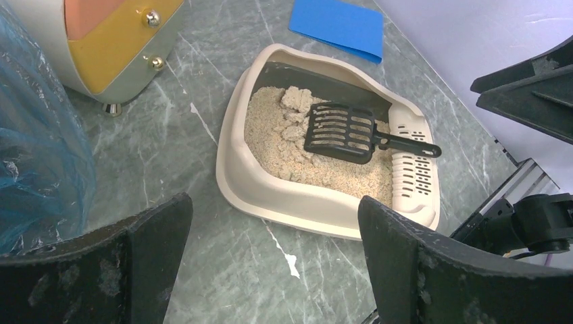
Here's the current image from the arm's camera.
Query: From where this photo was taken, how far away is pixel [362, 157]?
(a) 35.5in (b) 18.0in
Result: (b) 18.0in
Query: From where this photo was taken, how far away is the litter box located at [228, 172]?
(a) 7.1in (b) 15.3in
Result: (b) 15.3in
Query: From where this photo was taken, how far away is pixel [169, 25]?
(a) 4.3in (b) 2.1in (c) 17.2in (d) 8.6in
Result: (c) 17.2in
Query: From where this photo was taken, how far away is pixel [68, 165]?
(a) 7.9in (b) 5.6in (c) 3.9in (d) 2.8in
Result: (a) 7.9in
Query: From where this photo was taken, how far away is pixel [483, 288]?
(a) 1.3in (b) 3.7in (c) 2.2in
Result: (c) 2.2in
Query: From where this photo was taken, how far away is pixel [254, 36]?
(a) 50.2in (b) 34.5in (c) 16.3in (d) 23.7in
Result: (d) 23.7in
